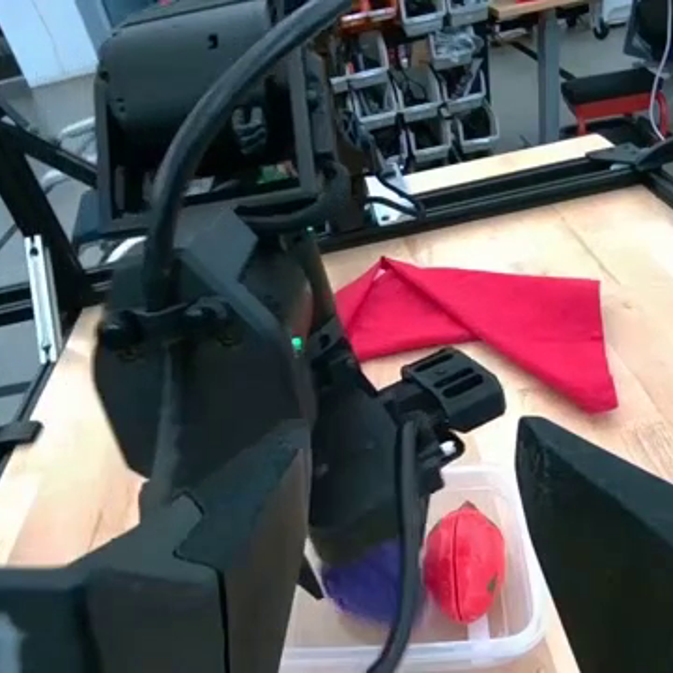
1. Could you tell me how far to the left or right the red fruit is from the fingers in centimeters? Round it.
Right by 5 cm.
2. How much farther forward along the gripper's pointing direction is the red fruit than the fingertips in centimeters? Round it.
Roughly 19 cm.
